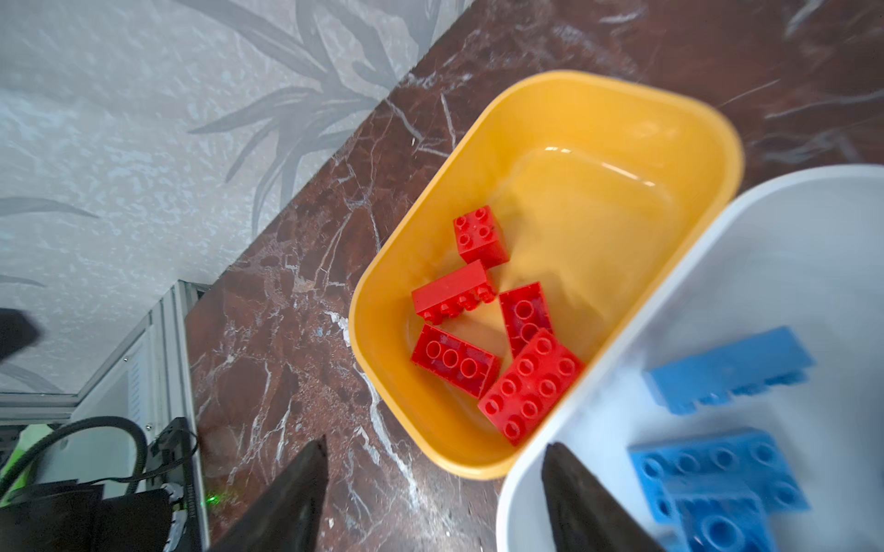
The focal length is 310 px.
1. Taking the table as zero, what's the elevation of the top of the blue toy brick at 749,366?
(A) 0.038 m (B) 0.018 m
(A)
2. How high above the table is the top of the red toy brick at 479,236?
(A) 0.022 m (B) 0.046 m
(B)
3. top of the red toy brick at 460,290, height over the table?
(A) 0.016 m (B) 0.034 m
(B)
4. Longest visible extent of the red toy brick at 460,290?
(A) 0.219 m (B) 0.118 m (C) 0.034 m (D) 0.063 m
(D)
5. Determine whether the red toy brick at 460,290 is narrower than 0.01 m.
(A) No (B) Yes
(A)
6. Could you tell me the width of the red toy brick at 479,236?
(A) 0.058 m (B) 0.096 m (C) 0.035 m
(C)
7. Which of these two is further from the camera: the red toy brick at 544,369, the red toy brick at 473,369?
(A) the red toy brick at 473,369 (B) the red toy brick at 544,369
(A)
